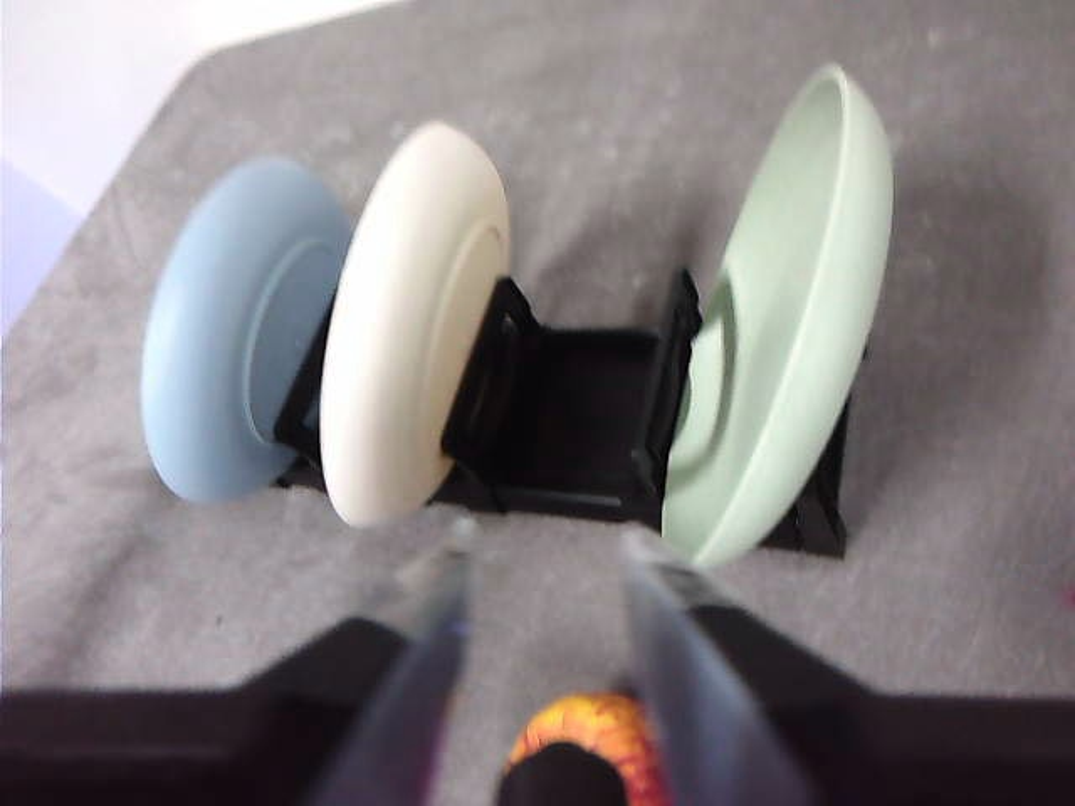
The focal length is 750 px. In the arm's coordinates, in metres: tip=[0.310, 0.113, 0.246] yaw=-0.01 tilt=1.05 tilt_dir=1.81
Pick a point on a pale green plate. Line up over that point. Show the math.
Pale green plate: at (744, 479)
Where the gripper would land: (768, 774)
Gap right in the image ~ 0.026 m, after correcting for the viewing angle (in raw pixels, the point is left of the landing spot)
Gap up in the image ~ 0.053 m
Image right, in the arm's axes = (cos(yaw), sin(yaw)) = (cos(-0.01), sin(-0.01)) = (1.000, -0.010)
Image up, in the arm's axes = (-sin(yaw), cos(yaw)) = (0.010, 1.000)
Move = gap right * image right + gap up * image up = 0.026 * (1.000, -0.010) + 0.053 * (0.010, 1.000) = (0.027, 0.053) m
Target = tip + move = (0.310, 0.113) + (0.027, 0.053) = (0.337, 0.166) m
Length of the move = sqrt(0.027**2 + 0.053**2) = 0.059 m
Lined up to begin with (within 0.02 m)? 0.059 >= 0.02, so no
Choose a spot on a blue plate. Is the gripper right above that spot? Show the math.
Blue plate: at (252, 272)
Where the gripper would land: (768, 774)
Gap right in the image ~ -0.190 m
Gap up in the image ~ 0.211 m
Image right, in the arm's axes = (cos(yaw), sin(yaw)) = (cos(-0.01), sin(-0.01)) = (1.000, -0.010)
Image up, in the arm's axes = (-sin(yaw), cos(yaw)) = (0.010, 1.000)
Move = gap right * image right + gap up * image up = -0.190 * (1.000, -0.010) + 0.211 * (0.010, 1.000) = (-0.188, 0.213) m
Target = tip + move = (0.310, 0.113) + (-0.188, 0.213) = (0.122, 0.326) m
Length of the move = sqrt((-0.188)**2 + 0.213**2) = 0.284 m
Lined up (within 0.02 m)? 0.284 >= 0.02, so no
